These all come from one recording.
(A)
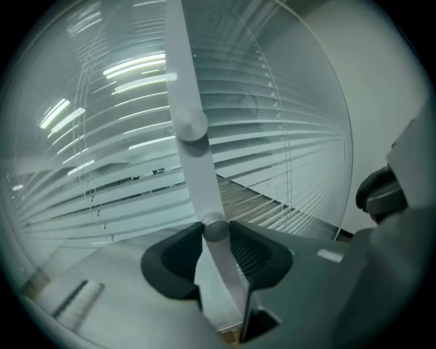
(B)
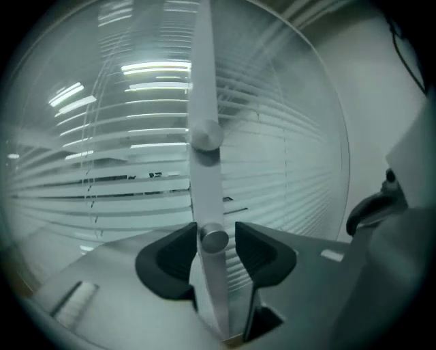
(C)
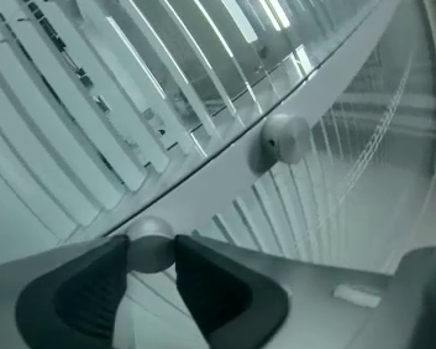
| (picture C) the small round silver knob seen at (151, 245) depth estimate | 10 cm |
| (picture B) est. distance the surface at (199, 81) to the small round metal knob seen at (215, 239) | 18 cm |
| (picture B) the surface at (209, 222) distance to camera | 11 cm |
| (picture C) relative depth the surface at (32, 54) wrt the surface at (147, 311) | -8 cm |
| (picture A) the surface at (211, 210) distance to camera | 11 cm |
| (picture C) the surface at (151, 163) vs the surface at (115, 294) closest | the surface at (115, 294) |
